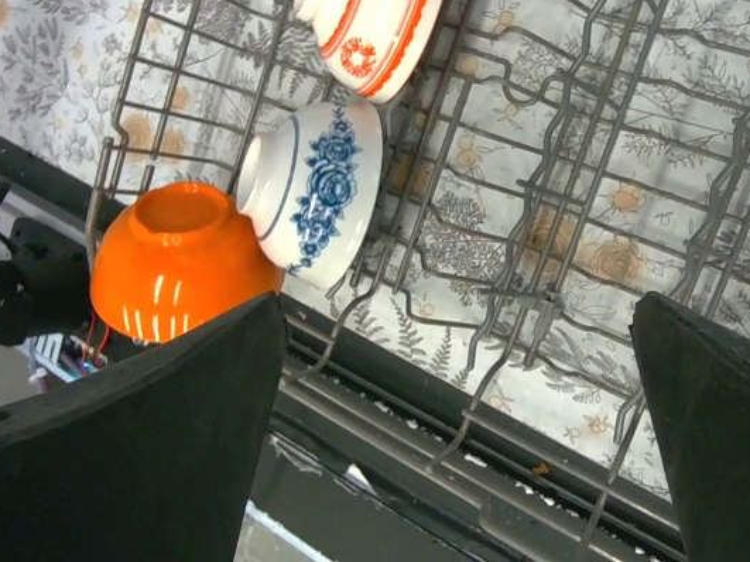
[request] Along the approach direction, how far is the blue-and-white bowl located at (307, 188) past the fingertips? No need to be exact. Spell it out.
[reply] Fourteen centimetres.
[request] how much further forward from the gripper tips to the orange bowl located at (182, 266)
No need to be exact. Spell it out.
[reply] Thirteen centimetres.
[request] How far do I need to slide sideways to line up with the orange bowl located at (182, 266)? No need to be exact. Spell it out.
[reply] Sixteen centimetres left.
